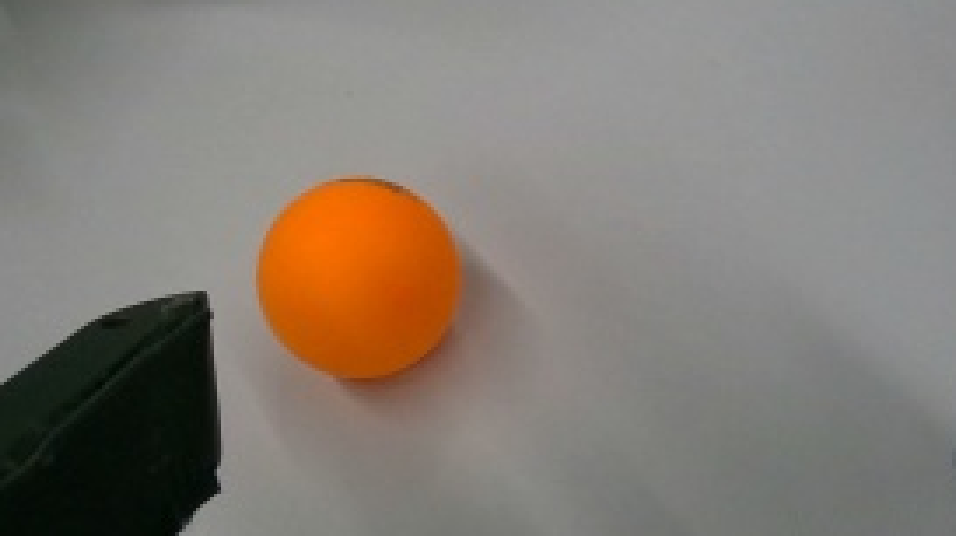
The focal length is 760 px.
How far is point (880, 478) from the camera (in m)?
0.142
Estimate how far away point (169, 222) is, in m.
0.195
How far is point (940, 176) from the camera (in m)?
0.184
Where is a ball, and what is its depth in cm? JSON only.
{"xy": [358, 275], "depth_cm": 13.8}
